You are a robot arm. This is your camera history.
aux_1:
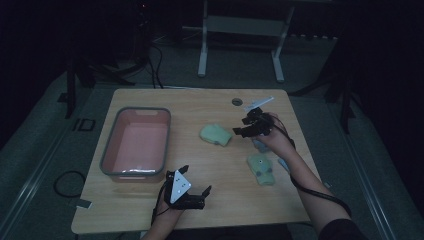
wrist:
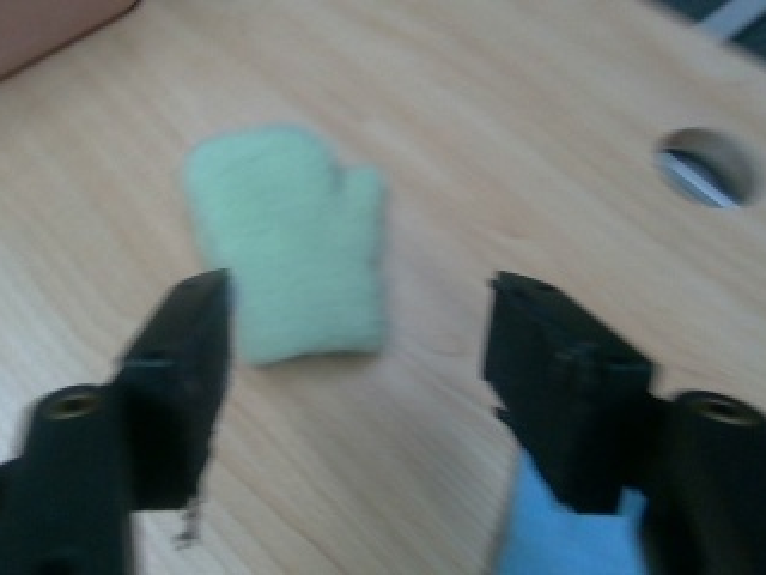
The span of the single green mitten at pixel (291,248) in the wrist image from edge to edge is 8 centimeters.
